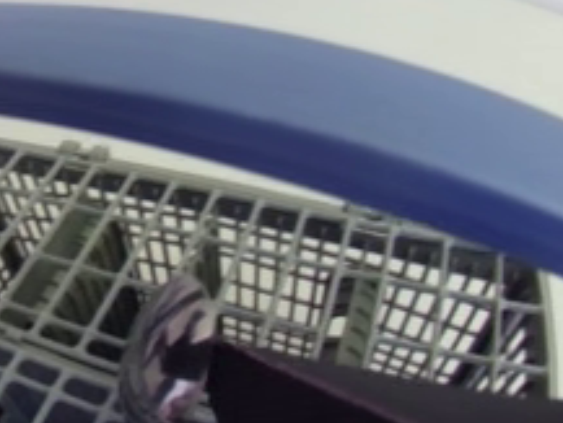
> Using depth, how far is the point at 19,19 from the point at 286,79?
Approximately 1.5 inches.
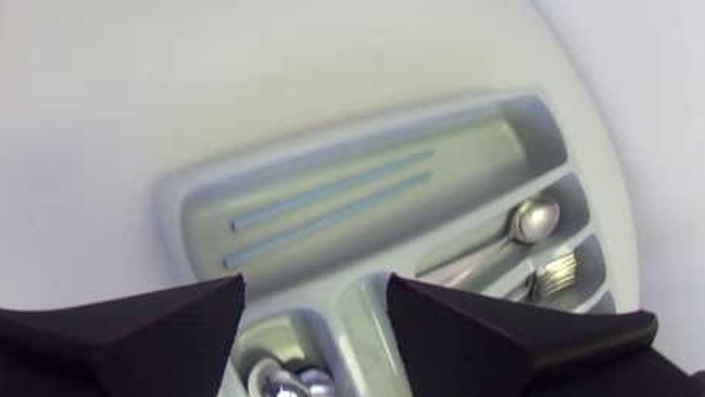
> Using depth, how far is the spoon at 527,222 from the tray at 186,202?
Approximately 11.4 inches.
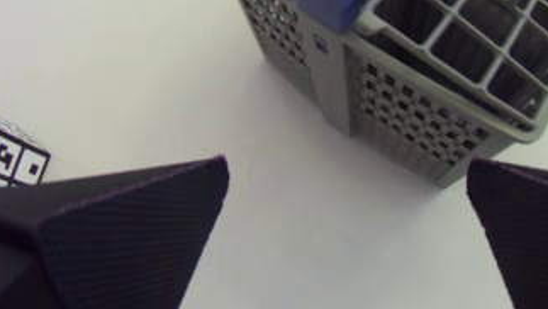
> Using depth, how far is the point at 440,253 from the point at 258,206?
Approximately 4.1 inches.
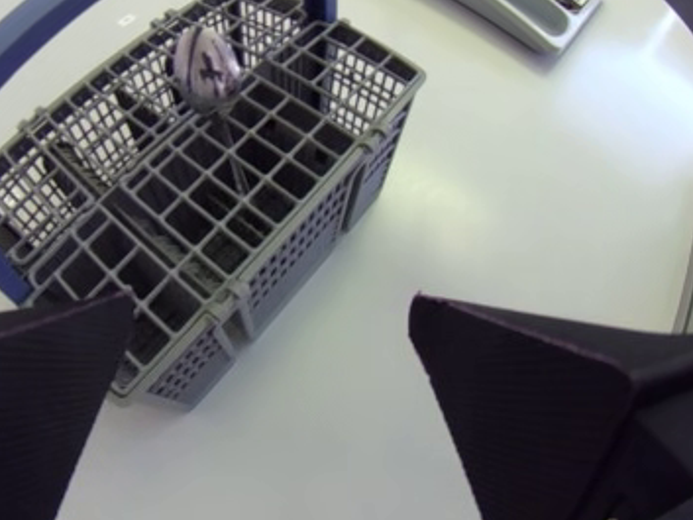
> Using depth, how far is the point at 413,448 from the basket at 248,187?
Approximately 7.4 inches.
